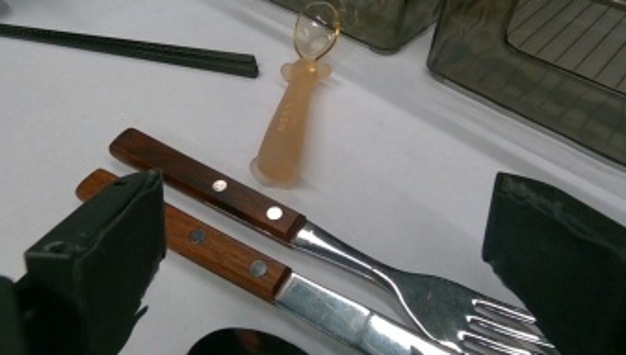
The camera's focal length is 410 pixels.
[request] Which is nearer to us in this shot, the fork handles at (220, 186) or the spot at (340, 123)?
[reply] fork handles at (220, 186)
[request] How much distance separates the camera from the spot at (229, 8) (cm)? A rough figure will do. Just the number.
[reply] 27
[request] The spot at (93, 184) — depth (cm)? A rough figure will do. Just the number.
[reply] 16
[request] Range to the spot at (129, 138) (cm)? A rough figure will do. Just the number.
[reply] 18
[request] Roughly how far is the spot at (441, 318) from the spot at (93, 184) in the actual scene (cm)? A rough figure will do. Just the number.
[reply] 14
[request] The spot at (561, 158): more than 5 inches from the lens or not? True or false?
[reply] true
